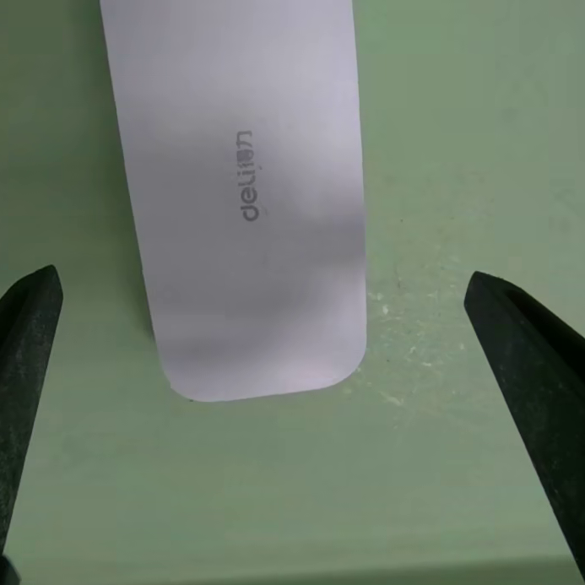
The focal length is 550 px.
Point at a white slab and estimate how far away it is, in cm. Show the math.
Position in the image: (250, 236)
Opposite edges: (131, 203), (363, 186)
Span in the image = sqrt((363 - 131)^2 + (203 - 186)^2) = 233 px
Physical span: about 6.0 cm
Distance = focal length * physical span / span in the image = 550 * 6.0 / 233 = 14.2 cm
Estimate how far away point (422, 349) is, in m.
0.188
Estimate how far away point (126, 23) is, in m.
0.129
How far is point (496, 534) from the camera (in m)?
0.211
